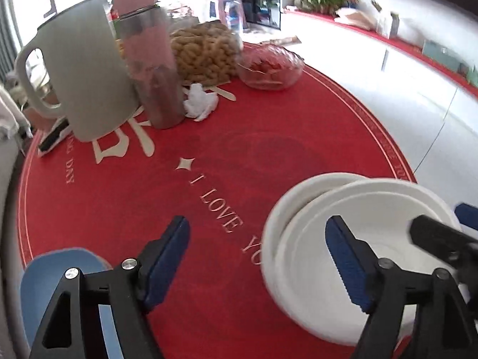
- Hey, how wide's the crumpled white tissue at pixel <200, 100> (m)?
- About 0.046 m
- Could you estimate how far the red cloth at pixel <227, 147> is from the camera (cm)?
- About 27.9 cm
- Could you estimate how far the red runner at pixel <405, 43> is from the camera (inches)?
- About 43.9 in
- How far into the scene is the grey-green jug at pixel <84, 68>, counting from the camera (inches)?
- About 9.6 in
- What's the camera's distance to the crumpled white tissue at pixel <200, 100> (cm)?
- About 31.0 cm
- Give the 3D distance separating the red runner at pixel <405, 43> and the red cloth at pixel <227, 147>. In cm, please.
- About 158.7 cm
